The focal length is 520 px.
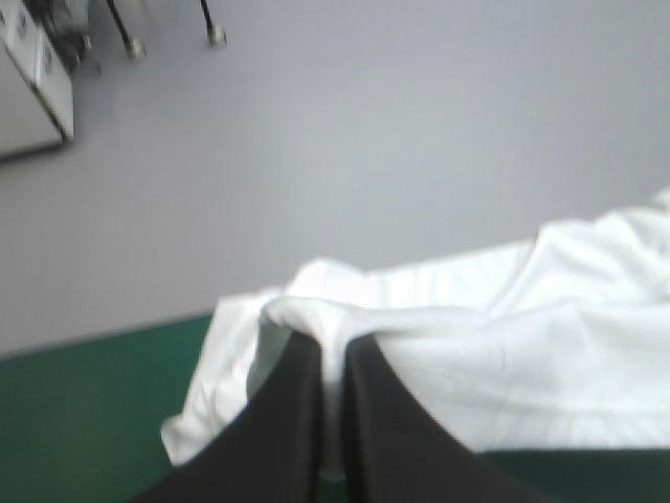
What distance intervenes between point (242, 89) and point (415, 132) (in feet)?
2.191

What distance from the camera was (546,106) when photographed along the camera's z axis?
1.648 metres

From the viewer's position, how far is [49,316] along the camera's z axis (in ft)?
4.236

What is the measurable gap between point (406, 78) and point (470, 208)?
2.125 ft

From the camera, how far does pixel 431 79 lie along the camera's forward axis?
1.803m

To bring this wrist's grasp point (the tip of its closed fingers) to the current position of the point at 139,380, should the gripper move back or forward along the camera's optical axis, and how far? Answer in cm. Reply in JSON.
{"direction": "forward", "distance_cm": 32.2}

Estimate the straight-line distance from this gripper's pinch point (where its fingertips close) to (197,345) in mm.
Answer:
369

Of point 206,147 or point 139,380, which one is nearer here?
point 139,380

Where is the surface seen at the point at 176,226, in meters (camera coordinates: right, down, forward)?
(-0.433, 0.003, 1.458)

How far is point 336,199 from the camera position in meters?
1.461

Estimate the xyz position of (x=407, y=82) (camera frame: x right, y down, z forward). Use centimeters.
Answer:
(26.8, -49.9, 180.2)

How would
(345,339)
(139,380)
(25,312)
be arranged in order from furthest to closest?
(25,312) > (139,380) > (345,339)

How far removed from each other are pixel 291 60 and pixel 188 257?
958 mm

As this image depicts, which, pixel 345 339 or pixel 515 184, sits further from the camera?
pixel 515 184

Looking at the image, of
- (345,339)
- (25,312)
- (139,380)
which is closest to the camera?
(345,339)

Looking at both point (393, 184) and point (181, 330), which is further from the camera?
point (393, 184)

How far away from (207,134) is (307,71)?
456 mm

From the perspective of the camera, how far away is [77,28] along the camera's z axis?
7.188 ft

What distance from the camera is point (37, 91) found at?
1648 millimetres

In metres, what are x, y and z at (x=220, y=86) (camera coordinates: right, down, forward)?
(-0.405, -0.512, 1.906)

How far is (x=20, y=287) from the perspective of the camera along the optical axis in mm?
1363

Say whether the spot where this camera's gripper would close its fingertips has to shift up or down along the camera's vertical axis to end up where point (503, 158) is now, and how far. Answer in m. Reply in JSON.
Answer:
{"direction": "up", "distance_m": 0.226}

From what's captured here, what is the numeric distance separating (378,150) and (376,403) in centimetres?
153.1

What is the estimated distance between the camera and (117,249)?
1418mm

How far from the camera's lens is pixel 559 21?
6.466 feet

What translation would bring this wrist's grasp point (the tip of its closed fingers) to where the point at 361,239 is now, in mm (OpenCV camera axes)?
(80, 4, 1235)

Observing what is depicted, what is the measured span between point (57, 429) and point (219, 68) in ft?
5.747
